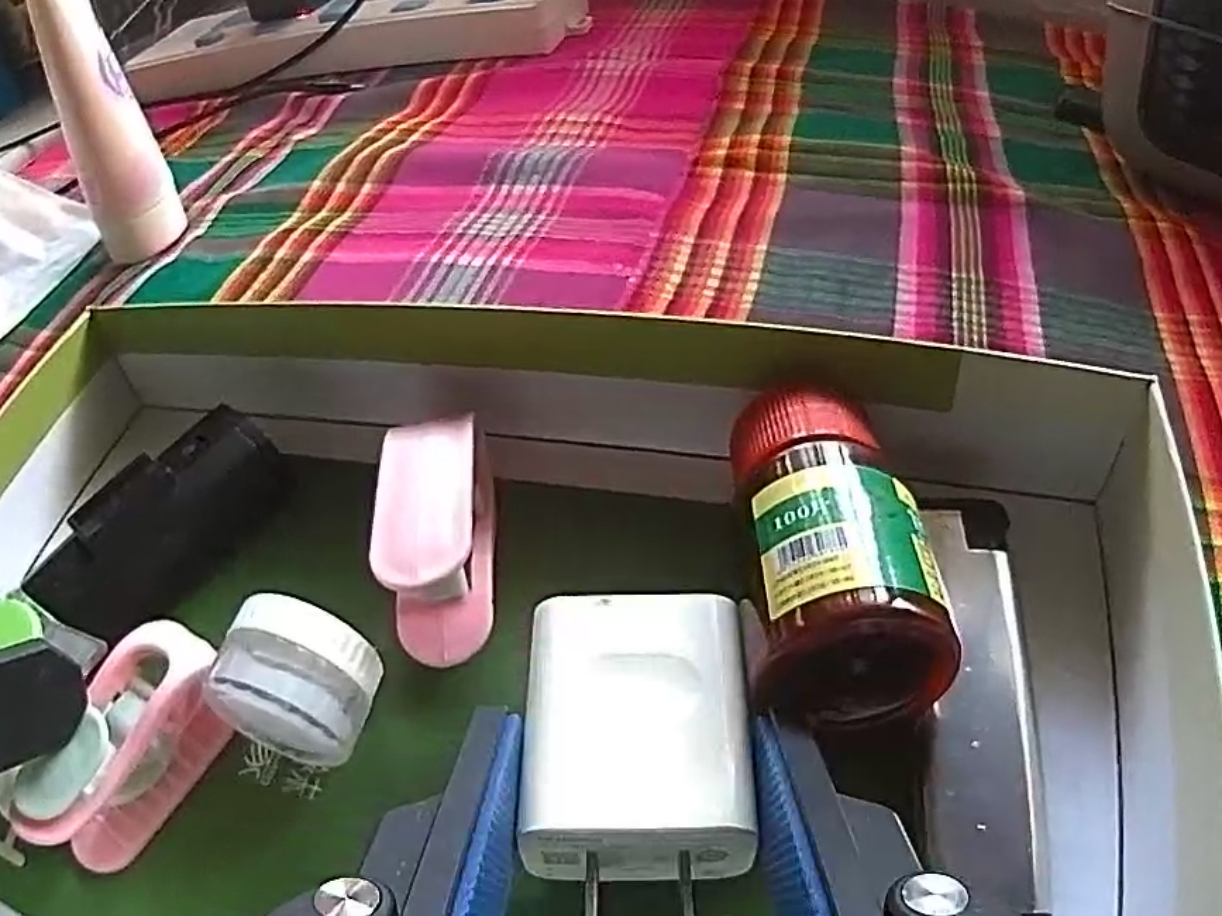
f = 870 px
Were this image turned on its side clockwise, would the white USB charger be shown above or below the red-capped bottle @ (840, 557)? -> Above
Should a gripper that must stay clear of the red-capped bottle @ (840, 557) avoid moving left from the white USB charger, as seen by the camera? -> No
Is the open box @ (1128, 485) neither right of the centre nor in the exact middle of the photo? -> No
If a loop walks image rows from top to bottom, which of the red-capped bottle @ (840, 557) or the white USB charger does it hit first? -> The red-capped bottle
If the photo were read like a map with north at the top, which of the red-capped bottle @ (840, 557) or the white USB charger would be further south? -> The white USB charger
